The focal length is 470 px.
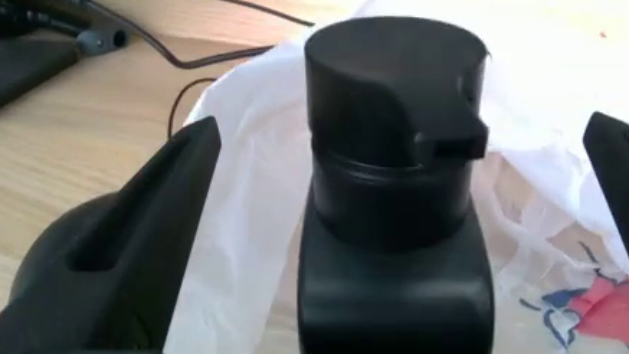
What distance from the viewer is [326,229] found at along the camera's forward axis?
9.8cm

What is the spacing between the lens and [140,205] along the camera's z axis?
0.314 ft

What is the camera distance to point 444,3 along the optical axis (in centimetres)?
36.5

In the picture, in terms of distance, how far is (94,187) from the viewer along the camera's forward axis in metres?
0.297

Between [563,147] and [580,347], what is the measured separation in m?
0.091

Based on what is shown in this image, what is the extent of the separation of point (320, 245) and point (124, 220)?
36 mm

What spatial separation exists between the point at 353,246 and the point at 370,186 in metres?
0.016

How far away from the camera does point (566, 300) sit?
19.9cm

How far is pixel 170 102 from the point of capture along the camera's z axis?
1.239 ft

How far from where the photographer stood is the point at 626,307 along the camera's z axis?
7.58 inches

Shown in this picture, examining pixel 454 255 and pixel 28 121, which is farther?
pixel 28 121

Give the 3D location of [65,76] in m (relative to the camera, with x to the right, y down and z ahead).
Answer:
(-0.209, -0.086, 0.427)

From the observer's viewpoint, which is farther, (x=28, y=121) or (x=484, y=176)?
(x=28, y=121)

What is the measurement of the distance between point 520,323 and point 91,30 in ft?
1.435

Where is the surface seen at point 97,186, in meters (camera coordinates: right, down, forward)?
(-0.126, 0.005, 0.298)

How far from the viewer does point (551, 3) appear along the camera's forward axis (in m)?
0.332

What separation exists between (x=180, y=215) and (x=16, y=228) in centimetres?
21.6

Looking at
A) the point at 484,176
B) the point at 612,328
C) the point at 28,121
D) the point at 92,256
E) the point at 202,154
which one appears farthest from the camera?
the point at 28,121

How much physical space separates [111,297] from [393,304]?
4.6cm

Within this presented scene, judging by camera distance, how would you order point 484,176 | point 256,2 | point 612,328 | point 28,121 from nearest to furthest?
point 612,328 → point 484,176 → point 28,121 → point 256,2

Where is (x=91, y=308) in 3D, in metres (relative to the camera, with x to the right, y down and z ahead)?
(-0.031, 0.019, 0.073)

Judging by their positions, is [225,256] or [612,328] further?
[612,328]

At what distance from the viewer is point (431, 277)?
0.288 feet
